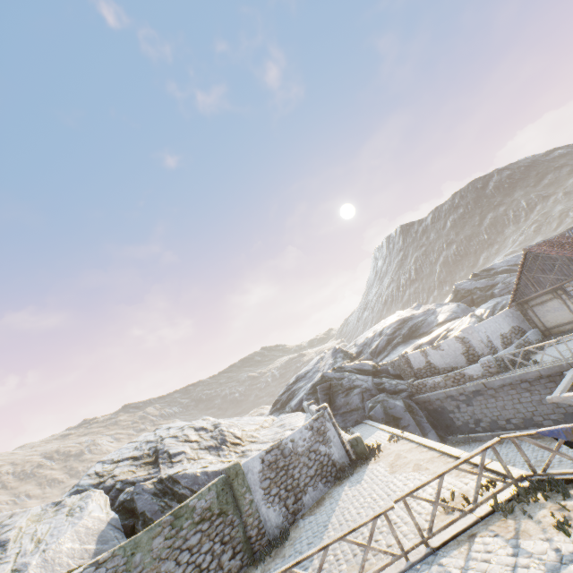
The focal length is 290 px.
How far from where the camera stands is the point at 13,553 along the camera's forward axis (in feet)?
31.3

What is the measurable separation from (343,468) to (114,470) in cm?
1347

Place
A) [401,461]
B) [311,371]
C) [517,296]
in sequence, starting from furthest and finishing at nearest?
[311,371]
[517,296]
[401,461]

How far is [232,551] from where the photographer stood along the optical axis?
10320mm

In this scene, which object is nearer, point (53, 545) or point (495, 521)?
point (495, 521)

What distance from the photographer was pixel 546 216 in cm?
7600

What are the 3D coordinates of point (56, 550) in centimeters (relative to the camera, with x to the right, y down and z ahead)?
(-780, 896, 973)

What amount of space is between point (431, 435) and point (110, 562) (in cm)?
1921

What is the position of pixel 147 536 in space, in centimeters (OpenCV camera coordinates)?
(-453, 815, 933)

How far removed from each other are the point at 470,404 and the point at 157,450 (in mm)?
20678

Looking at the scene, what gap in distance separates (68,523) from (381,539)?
1153 centimetres

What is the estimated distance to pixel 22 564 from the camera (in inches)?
356

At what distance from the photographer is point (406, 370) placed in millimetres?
23812

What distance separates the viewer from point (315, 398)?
87.2ft

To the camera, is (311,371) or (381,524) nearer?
(381,524)

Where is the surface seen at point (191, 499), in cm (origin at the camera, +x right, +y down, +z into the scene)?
(-349, 778, 1048)

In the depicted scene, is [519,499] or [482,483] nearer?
[519,499]

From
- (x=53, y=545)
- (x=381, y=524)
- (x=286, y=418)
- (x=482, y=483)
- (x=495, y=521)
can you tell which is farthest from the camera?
(x=286, y=418)

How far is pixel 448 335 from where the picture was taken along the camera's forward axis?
25594 millimetres

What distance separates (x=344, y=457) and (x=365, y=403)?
8.94 metres

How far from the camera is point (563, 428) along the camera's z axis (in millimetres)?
6984

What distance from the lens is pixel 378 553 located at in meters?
7.80

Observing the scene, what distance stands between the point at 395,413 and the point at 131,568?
18077 mm
